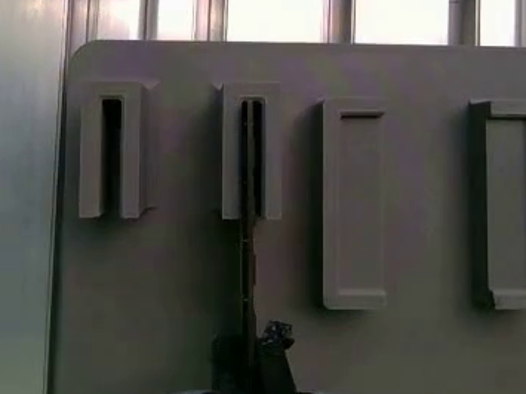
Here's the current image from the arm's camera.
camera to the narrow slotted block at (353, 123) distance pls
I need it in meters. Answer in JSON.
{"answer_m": 0.166}
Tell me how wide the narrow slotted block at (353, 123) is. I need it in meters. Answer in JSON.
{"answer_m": 0.018}
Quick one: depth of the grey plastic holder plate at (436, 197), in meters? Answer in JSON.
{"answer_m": 0.174}
